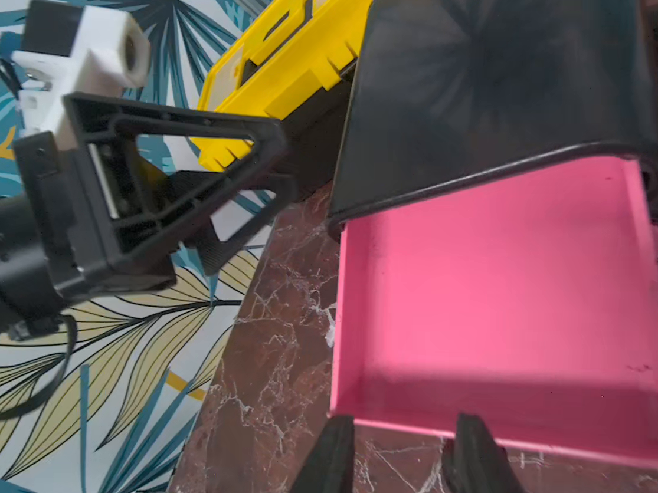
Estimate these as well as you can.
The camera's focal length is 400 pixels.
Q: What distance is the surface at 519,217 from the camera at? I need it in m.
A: Around 0.202 metres.
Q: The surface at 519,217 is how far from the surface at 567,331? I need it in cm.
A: Approximately 5.9 centimetres.
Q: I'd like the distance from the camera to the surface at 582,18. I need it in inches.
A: About 6.4 inches from the camera.
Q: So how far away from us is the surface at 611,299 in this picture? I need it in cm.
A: Somewhere near 16.7 centimetres.
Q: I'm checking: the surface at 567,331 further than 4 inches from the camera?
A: Yes.
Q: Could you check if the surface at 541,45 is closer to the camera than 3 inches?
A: No.
